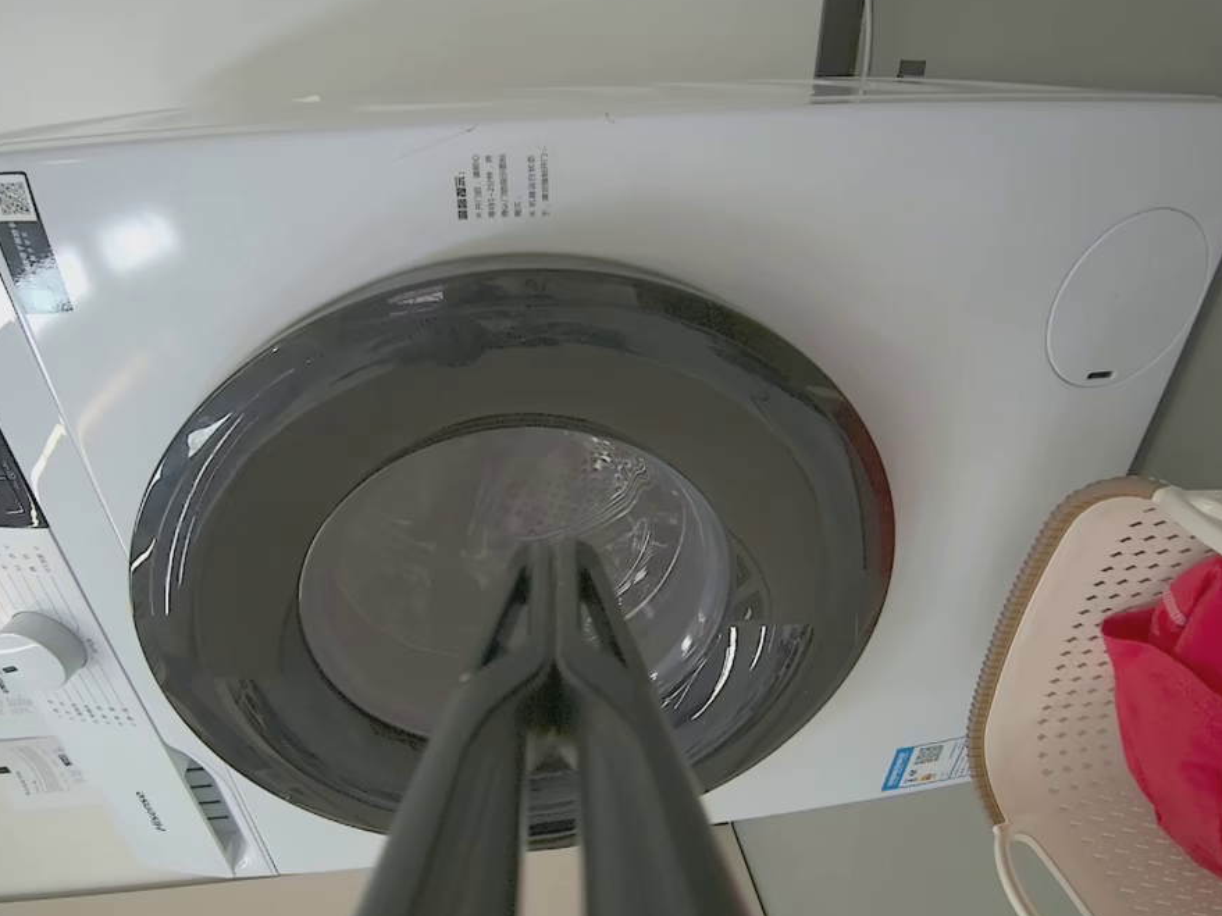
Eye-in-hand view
If x-coordinates increased from the right edge toward the left edge, would the white dial at column 38, row 649 have a higher x-coordinate than the handle at column 1008, row 837?
a. no
b. yes
Answer: b. yes
Reading the picture like a line of English text, which of the handle at column 1008, row 837 or the white dial at column 38, row 649 would you reach last?
a. the white dial
b. the handle
Answer: b. the handle
